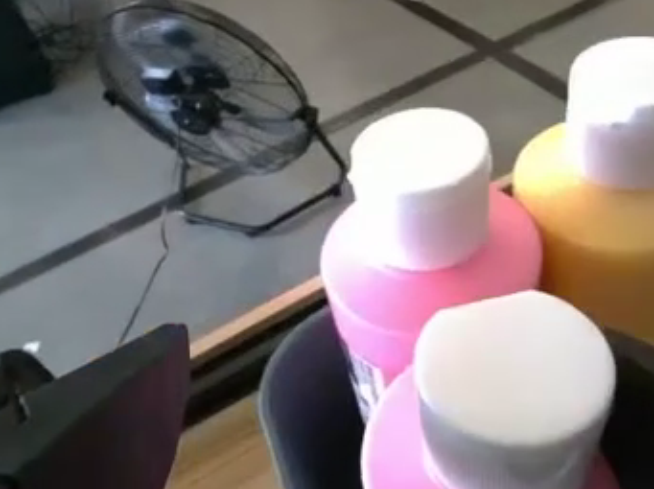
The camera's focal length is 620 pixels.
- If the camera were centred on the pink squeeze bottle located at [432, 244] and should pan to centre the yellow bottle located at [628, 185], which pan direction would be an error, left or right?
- Left
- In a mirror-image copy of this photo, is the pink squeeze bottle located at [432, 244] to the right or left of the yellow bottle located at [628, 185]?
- Right
